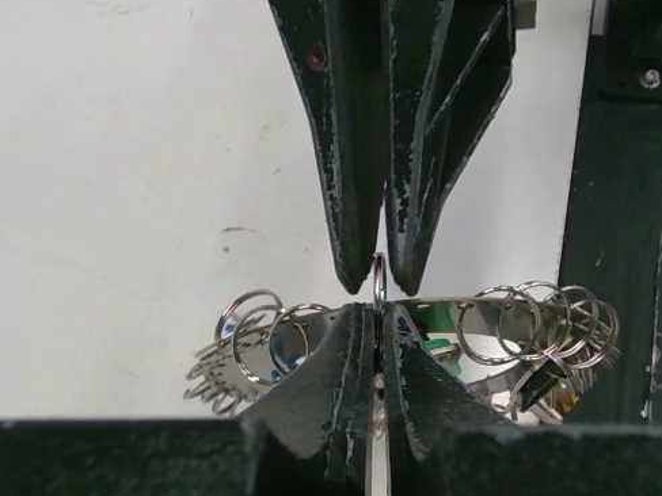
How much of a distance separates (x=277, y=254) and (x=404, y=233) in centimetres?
29.4

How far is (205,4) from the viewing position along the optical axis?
537 mm

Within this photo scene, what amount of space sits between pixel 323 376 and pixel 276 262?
32.6 cm

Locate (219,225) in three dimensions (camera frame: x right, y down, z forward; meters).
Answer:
(-0.081, -0.016, 0.441)

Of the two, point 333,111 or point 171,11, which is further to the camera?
point 171,11

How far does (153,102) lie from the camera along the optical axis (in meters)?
0.502

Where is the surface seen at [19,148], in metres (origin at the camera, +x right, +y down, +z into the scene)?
(-0.256, -0.083, 0.511)

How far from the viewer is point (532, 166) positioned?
410mm

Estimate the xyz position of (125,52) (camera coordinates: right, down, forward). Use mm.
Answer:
(-179, -172, 532)

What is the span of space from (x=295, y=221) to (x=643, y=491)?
1.320ft

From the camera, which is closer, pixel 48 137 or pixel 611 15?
pixel 611 15

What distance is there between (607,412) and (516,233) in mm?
127

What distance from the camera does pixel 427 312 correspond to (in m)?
0.152

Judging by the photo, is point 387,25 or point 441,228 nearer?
point 387,25

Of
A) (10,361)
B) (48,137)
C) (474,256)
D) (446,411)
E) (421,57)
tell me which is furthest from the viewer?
(48,137)

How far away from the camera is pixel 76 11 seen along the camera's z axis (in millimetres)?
567

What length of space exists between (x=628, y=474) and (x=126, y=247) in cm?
45.0

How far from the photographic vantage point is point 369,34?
13.8cm

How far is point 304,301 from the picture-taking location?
0.403 meters

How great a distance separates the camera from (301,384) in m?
0.093

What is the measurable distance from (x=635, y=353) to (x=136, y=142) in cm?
39.9

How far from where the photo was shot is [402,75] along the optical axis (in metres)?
0.125

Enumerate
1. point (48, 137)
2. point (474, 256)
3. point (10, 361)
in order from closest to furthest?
point (474, 256)
point (10, 361)
point (48, 137)
